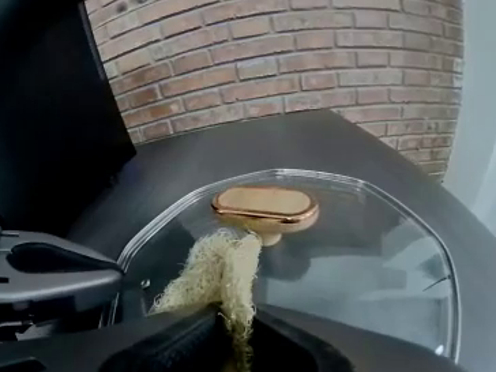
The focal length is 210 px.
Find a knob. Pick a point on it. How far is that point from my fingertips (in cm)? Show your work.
Where the fingertips would meet: at (223, 295), depth ≈ 10.7 cm
Knob: at (265, 209), depth ≈ 13.0 cm
Ahead = object depth − fingertip depth = 13.0 − 10.7 = 2.3 cm
Right of the fingertips ≈ 2.5 cm
Down from the fingertips ≈ -4.6 cm
Straight-line distance = √(ahead² + right² + down²) = √(2.3² + 2.5² + (-4.6)²) = 5.7 cm
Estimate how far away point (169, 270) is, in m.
0.193
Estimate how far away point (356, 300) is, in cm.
13.2
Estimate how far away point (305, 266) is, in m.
0.168
